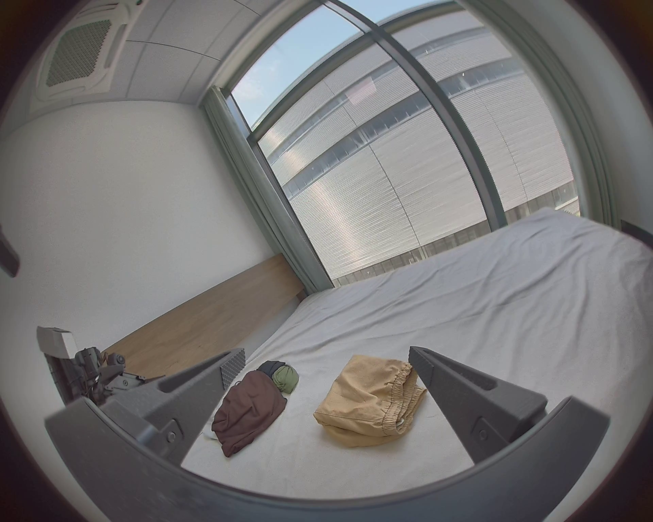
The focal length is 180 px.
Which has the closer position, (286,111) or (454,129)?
(454,129)

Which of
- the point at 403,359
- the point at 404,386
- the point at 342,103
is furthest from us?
the point at 342,103

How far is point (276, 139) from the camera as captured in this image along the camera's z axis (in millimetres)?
1385

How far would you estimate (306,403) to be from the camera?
0.468m

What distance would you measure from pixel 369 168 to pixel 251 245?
1128mm

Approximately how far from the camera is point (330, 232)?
4.779ft

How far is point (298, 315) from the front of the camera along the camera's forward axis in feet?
4.095

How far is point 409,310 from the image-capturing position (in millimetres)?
668

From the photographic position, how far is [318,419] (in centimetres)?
34.5

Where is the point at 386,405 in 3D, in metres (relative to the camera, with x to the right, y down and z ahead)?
(0.133, 0.315, 0.307)

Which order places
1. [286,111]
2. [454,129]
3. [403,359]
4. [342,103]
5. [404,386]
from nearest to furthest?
[404,386], [403,359], [454,129], [342,103], [286,111]

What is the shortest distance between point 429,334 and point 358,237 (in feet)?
3.189

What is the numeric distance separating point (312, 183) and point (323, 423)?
1.483 metres

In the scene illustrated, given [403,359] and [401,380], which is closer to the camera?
[401,380]

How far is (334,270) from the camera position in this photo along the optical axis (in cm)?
154.1

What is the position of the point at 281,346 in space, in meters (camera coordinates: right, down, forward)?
(-0.245, 0.472, 0.905)

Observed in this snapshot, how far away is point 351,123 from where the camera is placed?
109.4 centimetres

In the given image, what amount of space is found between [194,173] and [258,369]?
1.544 m

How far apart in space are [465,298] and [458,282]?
125mm

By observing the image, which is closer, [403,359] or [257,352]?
[403,359]

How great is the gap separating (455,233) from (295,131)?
1503mm

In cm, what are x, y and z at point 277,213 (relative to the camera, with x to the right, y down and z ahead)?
(-40.6, -39.3, 141.0)

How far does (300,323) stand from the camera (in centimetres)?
109.7
